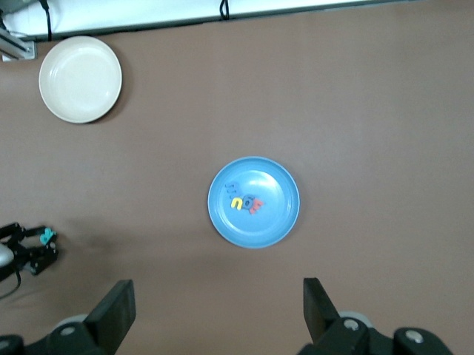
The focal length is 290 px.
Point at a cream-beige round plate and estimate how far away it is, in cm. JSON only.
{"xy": [79, 72], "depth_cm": 67.2}
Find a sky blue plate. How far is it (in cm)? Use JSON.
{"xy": [254, 196], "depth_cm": 63.8}
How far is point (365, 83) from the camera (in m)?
0.63
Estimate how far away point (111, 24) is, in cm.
66.9
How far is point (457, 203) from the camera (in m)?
0.61
